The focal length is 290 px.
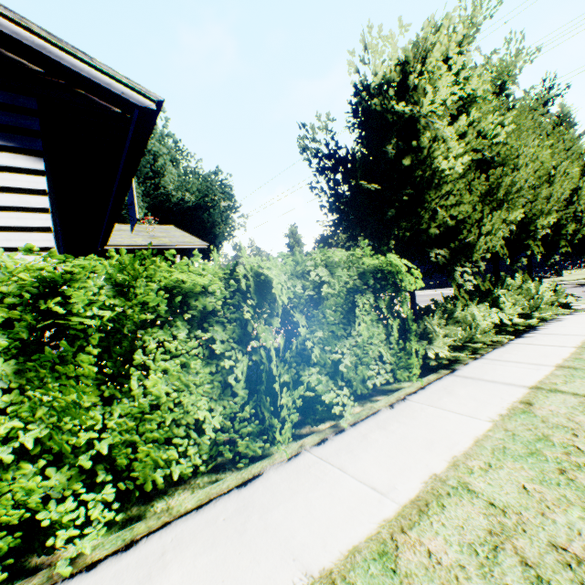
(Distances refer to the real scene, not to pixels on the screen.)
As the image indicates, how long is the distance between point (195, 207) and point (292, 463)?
30052mm

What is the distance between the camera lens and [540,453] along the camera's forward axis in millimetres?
2656

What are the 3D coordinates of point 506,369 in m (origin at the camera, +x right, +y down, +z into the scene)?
(3.59, 1.29, 4.90)

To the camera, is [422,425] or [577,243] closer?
[422,425]

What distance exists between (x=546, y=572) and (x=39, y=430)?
3.28 meters

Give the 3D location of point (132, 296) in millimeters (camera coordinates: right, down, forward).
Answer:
(-1345, 34, 2453)

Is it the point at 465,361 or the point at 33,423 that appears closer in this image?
the point at 33,423

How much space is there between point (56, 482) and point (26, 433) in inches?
16.4

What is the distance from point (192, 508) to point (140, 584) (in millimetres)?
634

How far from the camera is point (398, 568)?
176 centimetres

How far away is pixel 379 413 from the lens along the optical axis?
3834 millimetres

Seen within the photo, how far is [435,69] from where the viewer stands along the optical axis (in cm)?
480

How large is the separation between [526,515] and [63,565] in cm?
313

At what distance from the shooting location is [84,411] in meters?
2.17

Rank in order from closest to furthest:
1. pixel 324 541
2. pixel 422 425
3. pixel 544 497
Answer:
pixel 324 541 < pixel 544 497 < pixel 422 425

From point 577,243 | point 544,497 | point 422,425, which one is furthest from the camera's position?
point 577,243

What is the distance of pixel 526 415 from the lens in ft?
11.0

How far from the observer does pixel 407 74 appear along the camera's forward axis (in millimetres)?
5414

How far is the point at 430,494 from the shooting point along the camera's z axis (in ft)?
7.63

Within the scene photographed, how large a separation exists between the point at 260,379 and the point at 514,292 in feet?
25.2

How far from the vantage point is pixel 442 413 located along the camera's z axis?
364 cm

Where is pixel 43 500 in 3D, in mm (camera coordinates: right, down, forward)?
(-1874, 1565, 2201)

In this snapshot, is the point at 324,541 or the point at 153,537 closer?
the point at 324,541
